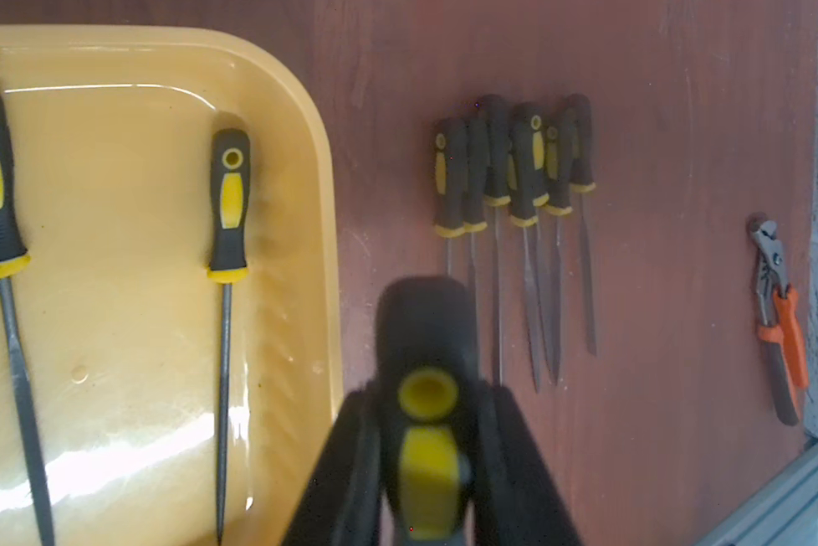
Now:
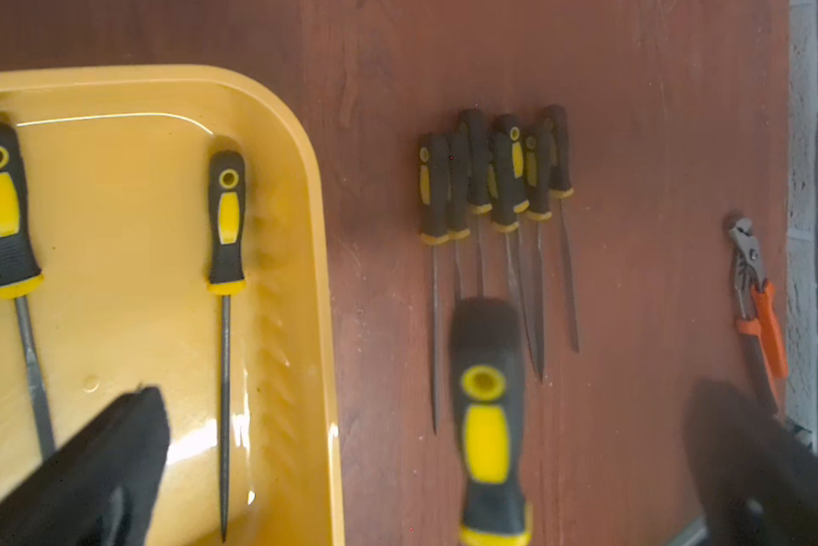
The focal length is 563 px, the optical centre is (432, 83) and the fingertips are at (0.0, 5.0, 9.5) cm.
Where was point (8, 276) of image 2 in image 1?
out of view
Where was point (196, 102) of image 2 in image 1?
[200, 74]
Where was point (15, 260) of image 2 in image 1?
out of view
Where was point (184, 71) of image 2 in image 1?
[189, 37]
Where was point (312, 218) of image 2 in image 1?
[321, 205]
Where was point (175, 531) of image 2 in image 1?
[167, 533]
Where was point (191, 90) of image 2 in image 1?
[196, 61]
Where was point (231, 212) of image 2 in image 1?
[234, 194]
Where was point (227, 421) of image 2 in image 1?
[225, 418]
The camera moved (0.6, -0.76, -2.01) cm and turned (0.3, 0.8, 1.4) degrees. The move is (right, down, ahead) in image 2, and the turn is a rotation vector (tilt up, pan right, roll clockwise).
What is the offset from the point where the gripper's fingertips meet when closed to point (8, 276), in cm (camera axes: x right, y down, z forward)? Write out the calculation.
Match in image 1: out of view, so can't triangulate
Estimated depth ≈ 21.3 cm
Right of the camera ≈ -16.1 cm
Down from the camera ≈ 6.8 cm
Offset = (right, down, depth) - fingertips = (-16.1, 6.8, 21.3) - (0.0, 5.0, 9.5) = (-16.1, 1.8, 11.8) cm
Between the fingers? no
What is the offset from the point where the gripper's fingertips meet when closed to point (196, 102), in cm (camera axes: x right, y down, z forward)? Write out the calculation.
Match in image 1: (200, 74)
Lens distortion: small, but non-square pixels can throw off triangulation
Estimated depth ≈ 24.7 cm
Right of the camera = (x - centre x) · depth / focal length = (196 - 432) · 24.7 / 563 = -10.4 cm
Down from the camera = (y - centre y) · depth / focal length = (102 - 83) · 24.7 / 563 = 0.8 cm
Offset = (right, down, depth) - fingertips = (-10.4, 0.8, 24.7) - (0.0, 5.0, 9.5) = (-10.4, -4.2, 15.2) cm
Between the fingers? no
